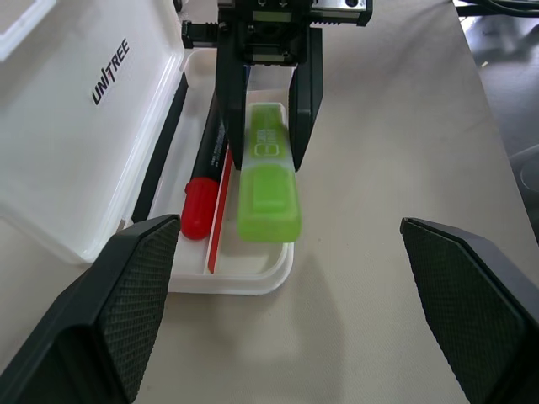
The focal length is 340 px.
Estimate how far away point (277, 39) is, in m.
0.172
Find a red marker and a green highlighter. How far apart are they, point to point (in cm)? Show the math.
Red marker: pixel (203, 187), depth ≈ 16.2 cm
Green highlighter: pixel (268, 206), depth ≈ 13.5 cm
Offset across the image ≈ 3.3 cm
Depth offset = 16.2 - 13.5 = 2.7 cm
Distance = sqrt(offset across the image^2 + depth offset^2) = sqrt(3.3^2 + 2.7^2) = 4.3 cm
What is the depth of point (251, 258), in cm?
15.8
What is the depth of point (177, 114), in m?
0.216
